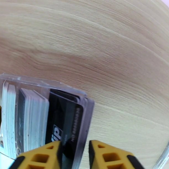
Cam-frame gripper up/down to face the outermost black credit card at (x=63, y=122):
up
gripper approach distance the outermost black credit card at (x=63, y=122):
0.011 m
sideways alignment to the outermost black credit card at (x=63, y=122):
left: 0.011 m
